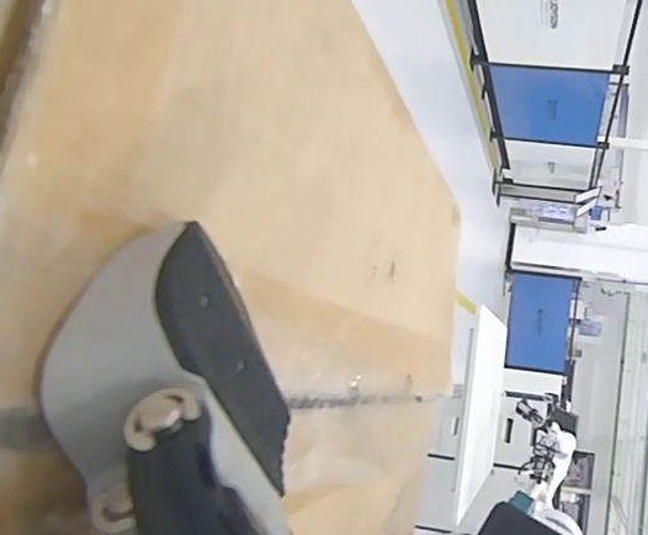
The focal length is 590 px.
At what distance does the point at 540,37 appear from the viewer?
380.4cm

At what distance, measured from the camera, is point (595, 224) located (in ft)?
23.347

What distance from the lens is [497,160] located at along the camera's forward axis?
619.7cm

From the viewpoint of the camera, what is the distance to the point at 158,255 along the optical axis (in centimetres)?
10.4

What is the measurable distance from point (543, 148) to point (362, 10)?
4.041 m

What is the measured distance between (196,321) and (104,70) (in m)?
0.042

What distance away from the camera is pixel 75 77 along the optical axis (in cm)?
9.7

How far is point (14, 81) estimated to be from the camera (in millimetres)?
90

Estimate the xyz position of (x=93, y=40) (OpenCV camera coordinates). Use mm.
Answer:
(-34, -34, 99)

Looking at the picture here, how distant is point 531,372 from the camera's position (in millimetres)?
7913

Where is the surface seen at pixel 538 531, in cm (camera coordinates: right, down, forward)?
(10.9, 14.0, 29.4)

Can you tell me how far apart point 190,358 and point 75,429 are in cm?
1.8

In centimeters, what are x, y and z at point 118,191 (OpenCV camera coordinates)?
(-3.3, -1.3, 11.0)

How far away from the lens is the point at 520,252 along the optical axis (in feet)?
24.565

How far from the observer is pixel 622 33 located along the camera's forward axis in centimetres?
349.9
